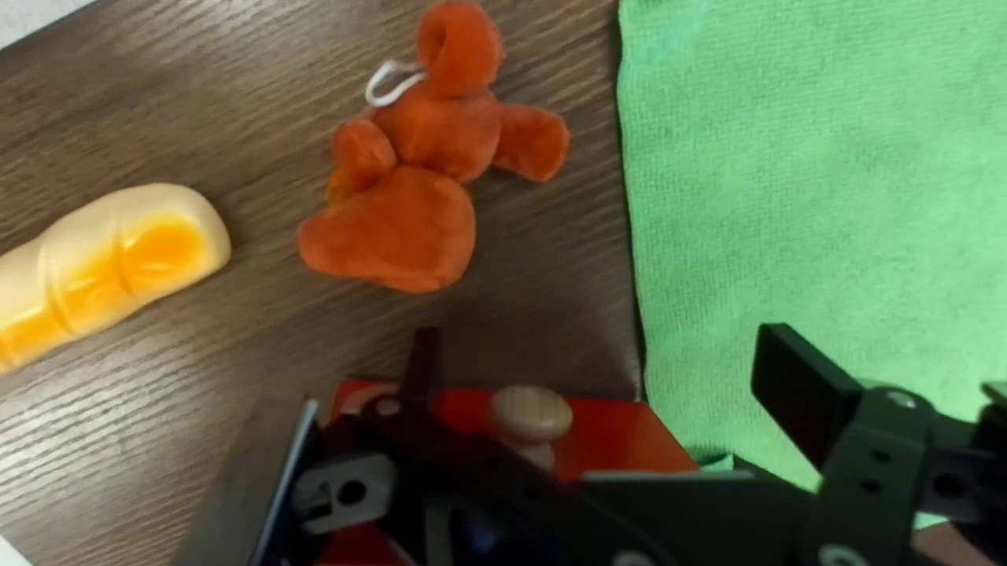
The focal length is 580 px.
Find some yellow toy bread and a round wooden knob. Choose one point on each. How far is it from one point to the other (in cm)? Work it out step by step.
Yellow toy bread: at (138, 244), depth ≈ 16.6 cm
Round wooden knob: at (533, 415), depth ≈ 18.0 cm
Gap in the image plane ≈ 12.6 cm
Depth gap = 18.0 - 16.6 = 1.4 cm
Distance = √(gap in the image plane² + depth gap²) = √(12.6² + 1.4²) = 12.7 cm
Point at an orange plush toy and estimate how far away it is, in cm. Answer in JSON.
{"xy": [389, 237], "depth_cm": 15.8}
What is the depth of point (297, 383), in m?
0.212
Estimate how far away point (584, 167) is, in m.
0.194
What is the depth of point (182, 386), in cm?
20.8
